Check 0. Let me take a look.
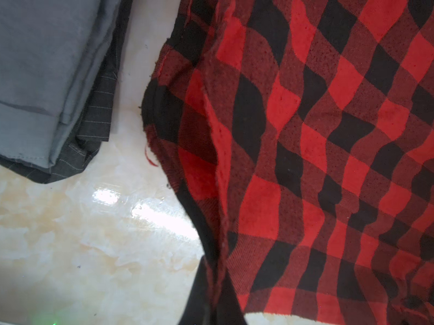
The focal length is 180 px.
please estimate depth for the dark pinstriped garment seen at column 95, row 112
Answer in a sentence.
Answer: The depth is 0.143 m.
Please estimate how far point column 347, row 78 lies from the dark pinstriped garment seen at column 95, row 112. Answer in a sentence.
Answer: That's roughly 0.244 m.
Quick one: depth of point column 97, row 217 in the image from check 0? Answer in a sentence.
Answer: I'd say 0.173 m.
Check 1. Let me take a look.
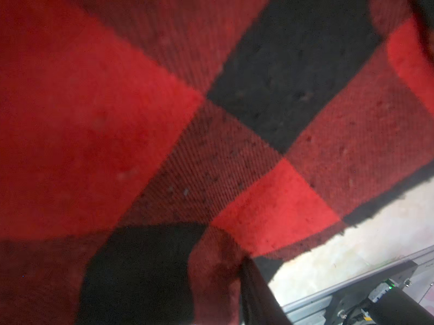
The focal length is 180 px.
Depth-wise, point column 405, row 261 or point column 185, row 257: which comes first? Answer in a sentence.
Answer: Point column 185, row 257 is closer to the camera.
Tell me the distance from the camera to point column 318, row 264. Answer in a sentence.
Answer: Its depth is about 0.214 m.
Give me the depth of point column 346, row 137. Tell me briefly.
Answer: 0.082 m.
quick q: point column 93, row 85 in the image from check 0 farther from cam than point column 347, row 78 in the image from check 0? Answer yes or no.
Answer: no
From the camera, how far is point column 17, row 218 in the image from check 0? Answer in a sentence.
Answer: I'd estimate 0.157 m.
